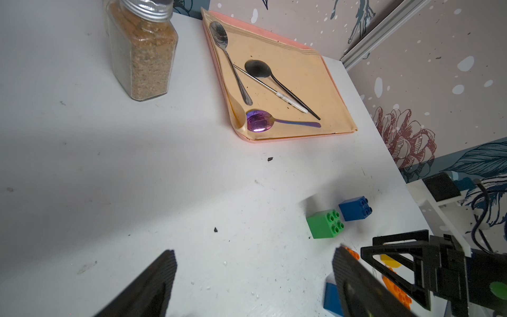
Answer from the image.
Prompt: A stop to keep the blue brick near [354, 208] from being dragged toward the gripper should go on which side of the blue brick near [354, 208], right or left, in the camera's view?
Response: left

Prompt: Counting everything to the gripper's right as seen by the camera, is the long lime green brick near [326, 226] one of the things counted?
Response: yes

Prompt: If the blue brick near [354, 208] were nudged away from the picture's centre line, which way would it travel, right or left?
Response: right

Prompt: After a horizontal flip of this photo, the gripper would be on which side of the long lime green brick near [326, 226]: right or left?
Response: right

